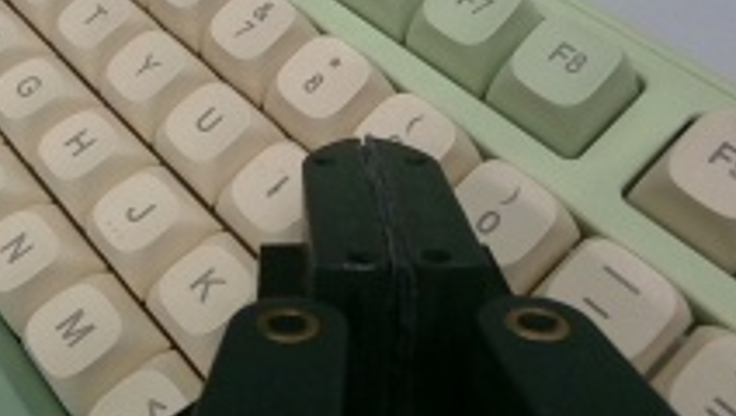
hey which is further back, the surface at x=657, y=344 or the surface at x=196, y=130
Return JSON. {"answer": "surface at x=196, y=130"}
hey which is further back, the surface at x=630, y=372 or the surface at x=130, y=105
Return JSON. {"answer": "surface at x=130, y=105"}
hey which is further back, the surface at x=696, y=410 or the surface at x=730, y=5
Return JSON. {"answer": "surface at x=730, y=5"}
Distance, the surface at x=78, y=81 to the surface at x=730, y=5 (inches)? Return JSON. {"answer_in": 5.6}
